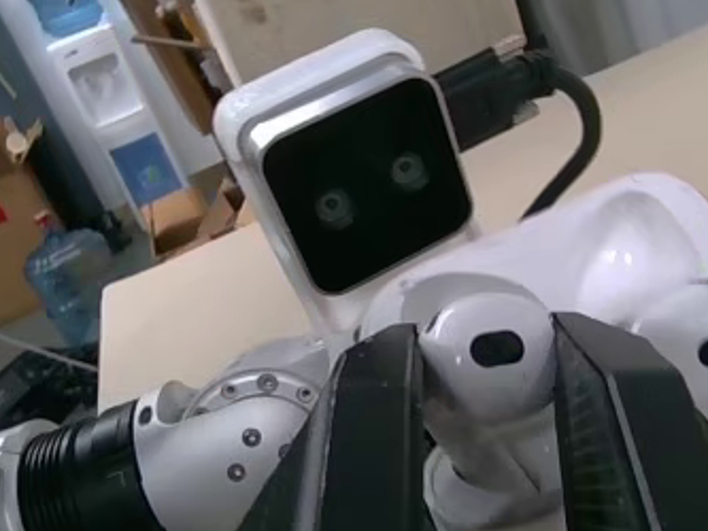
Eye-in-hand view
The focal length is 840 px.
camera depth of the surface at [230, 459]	0.256m.
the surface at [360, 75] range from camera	0.185m.
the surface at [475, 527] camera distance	0.118m.
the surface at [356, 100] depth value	0.179m.
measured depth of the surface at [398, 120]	0.183m.
